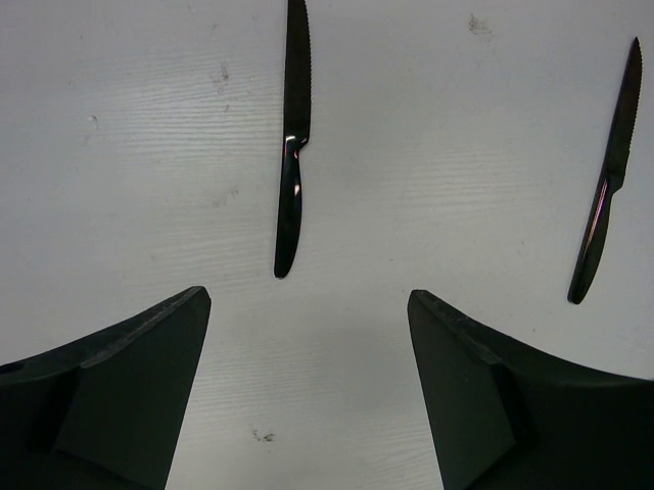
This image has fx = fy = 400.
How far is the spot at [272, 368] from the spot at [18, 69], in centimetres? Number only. 27.1
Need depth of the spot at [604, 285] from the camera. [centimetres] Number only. 33.2
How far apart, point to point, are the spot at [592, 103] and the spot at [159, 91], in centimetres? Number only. 33.1
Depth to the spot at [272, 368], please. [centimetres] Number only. 30.5
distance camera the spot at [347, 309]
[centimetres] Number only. 30.8
